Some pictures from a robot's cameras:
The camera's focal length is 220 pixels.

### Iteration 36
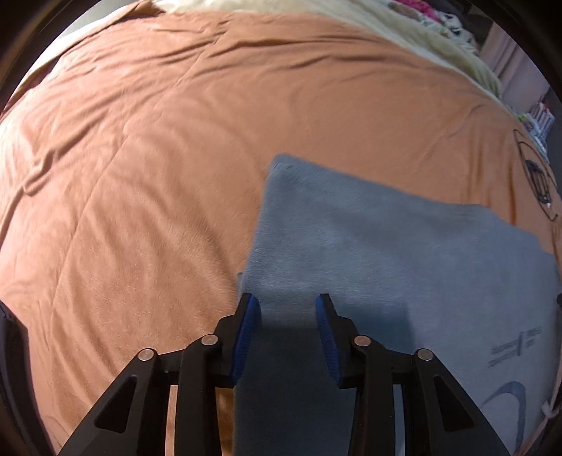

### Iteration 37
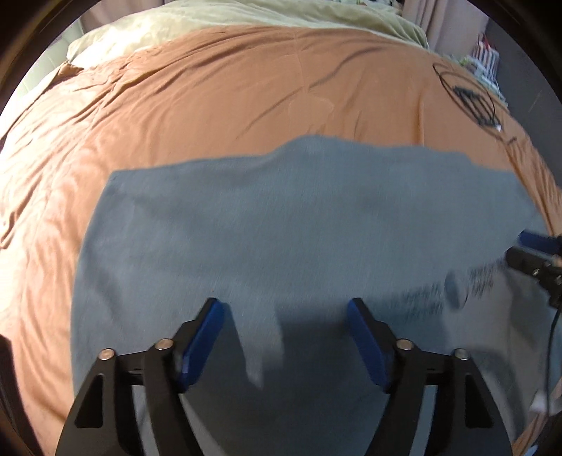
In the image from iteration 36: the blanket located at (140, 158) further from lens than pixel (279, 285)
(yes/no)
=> yes
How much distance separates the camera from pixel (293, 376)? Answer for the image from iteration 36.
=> About 0.110 m.
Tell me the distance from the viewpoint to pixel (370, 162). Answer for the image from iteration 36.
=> The depth is 0.176 m.
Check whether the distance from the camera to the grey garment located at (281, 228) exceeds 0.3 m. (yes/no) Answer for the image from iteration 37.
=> no
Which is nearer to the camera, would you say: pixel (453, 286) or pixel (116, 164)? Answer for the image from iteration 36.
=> Pretty sure it's pixel (453, 286).
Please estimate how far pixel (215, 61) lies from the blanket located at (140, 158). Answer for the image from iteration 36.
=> Approximately 0.201 m.
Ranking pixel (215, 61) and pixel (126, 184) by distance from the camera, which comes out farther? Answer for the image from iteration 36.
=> Pixel (215, 61) lies farther out.
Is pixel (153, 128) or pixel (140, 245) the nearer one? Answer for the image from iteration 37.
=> Pixel (140, 245).
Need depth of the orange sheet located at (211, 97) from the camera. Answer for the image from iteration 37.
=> Approximately 0.227 m.
